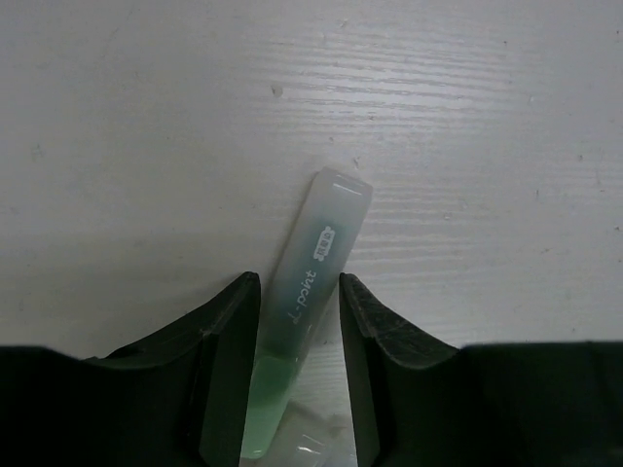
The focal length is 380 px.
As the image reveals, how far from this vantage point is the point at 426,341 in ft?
0.26

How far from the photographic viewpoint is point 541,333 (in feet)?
0.57

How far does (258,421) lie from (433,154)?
0.427 feet

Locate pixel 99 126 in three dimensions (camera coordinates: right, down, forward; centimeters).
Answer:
(-7.9, -4.1, 13.9)

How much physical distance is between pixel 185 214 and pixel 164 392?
9.9 centimetres

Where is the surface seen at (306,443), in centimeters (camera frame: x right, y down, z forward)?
(-0.3, 8.9, 16.5)

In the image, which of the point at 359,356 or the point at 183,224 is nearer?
the point at 359,356

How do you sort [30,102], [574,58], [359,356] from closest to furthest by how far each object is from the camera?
[359,356] < [30,102] < [574,58]

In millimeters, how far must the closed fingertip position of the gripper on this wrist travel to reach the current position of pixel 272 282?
12

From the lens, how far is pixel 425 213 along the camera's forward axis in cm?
16.0

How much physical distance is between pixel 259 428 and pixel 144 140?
0.397 ft

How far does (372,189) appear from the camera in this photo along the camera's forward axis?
155 mm

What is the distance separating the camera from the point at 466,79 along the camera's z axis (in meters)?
0.16

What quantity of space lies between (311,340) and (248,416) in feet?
0.13

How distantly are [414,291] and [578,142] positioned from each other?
9.8 cm

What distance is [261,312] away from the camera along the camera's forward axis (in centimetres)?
15.0

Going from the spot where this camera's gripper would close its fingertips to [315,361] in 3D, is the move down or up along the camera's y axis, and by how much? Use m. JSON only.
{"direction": "down", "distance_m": 0.036}

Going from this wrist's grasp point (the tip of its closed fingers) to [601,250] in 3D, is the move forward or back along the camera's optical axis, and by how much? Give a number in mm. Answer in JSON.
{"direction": "forward", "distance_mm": 24}

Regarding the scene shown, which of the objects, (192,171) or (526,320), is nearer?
(192,171)

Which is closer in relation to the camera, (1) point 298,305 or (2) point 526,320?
(1) point 298,305

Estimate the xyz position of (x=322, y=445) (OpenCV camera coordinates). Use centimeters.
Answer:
(0.4, 9.1, 16.7)

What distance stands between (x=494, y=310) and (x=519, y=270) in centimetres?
2.1

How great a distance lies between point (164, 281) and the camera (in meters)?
0.15

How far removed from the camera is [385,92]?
15.2cm

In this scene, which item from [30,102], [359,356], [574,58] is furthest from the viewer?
[574,58]

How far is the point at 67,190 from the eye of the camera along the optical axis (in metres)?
0.14

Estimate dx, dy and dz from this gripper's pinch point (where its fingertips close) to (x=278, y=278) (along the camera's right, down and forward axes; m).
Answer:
(-0.008, -0.001, 0.000)
